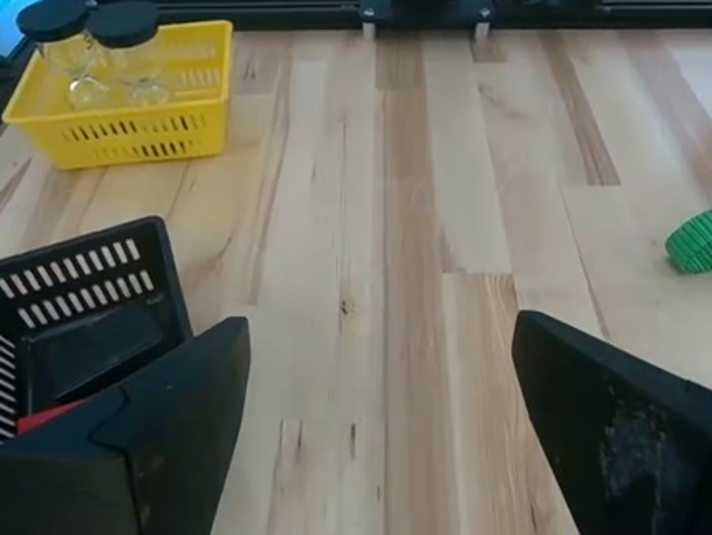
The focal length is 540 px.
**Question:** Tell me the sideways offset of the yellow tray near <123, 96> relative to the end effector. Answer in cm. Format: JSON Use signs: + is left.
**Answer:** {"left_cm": 17.2}

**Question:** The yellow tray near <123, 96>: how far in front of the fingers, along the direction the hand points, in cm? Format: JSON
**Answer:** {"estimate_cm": 31.4}

